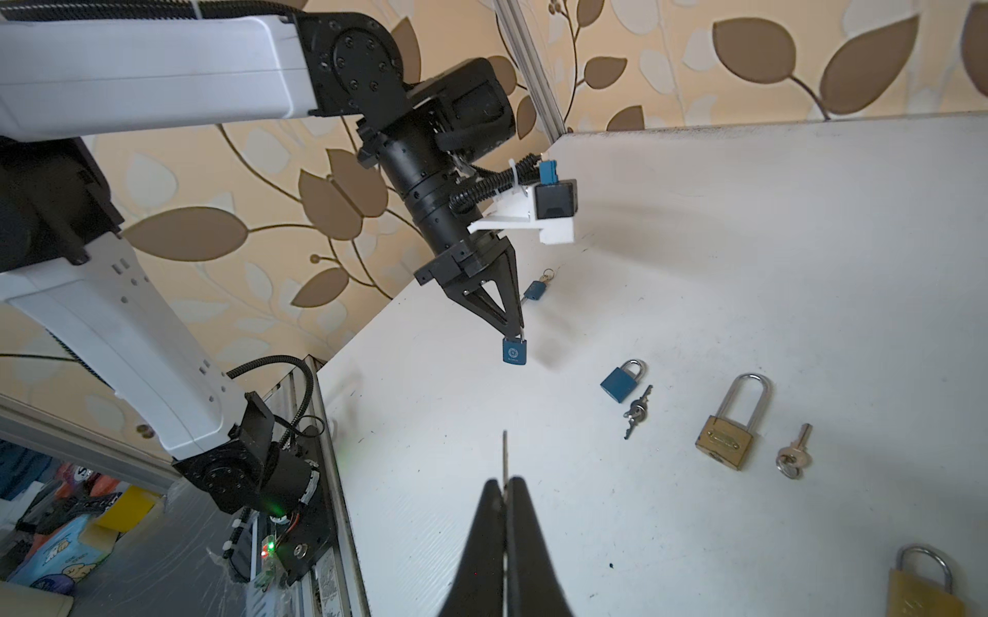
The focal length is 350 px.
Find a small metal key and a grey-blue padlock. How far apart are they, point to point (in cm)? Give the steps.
Small metal key: pixel (794, 459), depth ≈ 23.6 cm
Grey-blue padlock: pixel (622, 380), depth ≈ 32.7 cm
Difference in the image plane ≈ 9.1 cm
Depth difference = 32.7 - 23.6 = 9.1 cm
Distance = √(difference in the image plane² + depth difference²) = √(9.1² + 9.1²) = 12.9 cm
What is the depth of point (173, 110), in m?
0.22
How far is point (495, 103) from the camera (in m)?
0.28
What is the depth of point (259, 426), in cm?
38.5
